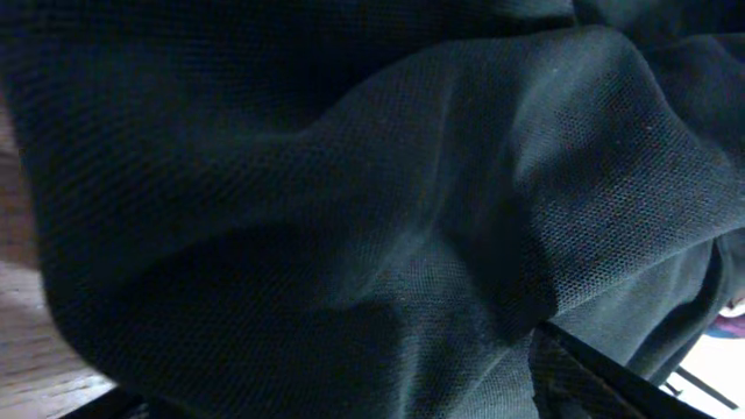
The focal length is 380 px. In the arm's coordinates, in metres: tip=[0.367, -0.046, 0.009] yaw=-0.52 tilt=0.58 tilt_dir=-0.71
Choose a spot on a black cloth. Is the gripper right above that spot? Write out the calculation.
Black cloth: pixel (361, 182)
Spot straight below the gripper: (372, 343)
Gap right in the image: about -0.004 m
Gap up in the image: about 0.049 m
Image right, in the arm's axes = (cos(yaw), sin(yaw)) = (cos(-0.52), sin(-0.52)) = (0.868, -0.497)
Image up, in the arm's axes = (-sin(yaw), cos(yaw)) = (0.497, 0.868)
Move = gap right * image right + gap up * image up = -0.004 * (0.868, -0.497) + 0.049 * (0.497, 0.868) = (0.021, 0.045) m
New position = tip + move = (0.367, -0.046) + (0.021, 0.045) = (0.388, -0.001) m
Length of the move = sqrt(0.021^2 + 0.045^2) = 0.050 m
Lined up (within 0.02 m)? 0.050 >= 0.02, so no
